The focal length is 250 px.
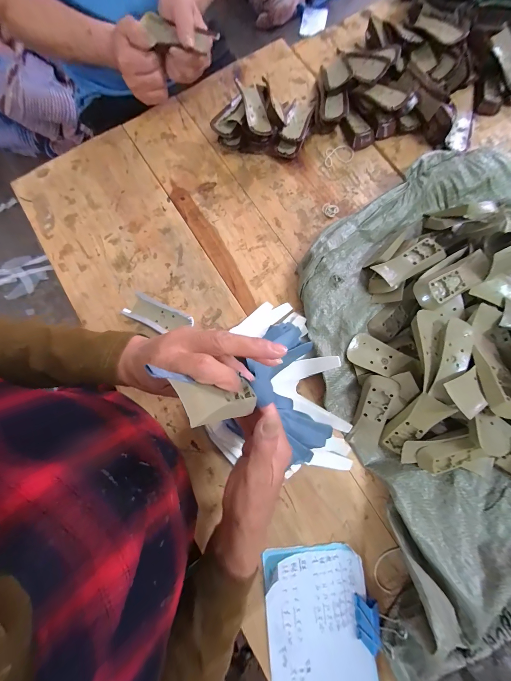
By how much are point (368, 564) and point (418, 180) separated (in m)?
0.588

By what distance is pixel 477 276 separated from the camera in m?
0.338

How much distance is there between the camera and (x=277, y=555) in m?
0.346

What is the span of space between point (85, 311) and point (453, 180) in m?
0.642

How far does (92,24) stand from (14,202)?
4.090 ft

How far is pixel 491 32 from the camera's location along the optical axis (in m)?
0.467

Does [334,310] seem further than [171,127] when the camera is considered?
No

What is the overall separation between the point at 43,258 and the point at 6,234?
192mm

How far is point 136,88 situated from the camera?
417mm

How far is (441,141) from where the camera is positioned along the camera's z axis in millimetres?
445

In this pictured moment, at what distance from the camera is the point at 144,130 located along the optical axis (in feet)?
1.573

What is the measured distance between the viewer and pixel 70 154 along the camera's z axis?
46.7 cm

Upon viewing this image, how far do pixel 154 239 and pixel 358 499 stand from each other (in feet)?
1.716

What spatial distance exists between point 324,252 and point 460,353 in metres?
0.223

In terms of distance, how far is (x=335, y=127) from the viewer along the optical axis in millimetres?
462

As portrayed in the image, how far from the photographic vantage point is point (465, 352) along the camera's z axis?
32.4 cm

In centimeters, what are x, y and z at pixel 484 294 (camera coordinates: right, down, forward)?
(31.3, -6.3, 34.3)

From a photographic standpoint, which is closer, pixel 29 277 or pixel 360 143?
pixel 360 143

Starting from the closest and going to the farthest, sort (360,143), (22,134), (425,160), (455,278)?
(455,278), (425,160), (360,143), (22,134)

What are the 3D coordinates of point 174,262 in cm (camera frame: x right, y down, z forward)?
(-13.8, -13.4, 42.9)

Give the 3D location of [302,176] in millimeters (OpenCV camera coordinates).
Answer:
(85, -298, 454)

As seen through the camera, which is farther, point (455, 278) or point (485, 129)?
point (485, 129)

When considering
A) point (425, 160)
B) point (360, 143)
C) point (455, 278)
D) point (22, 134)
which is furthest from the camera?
point (22, 134)
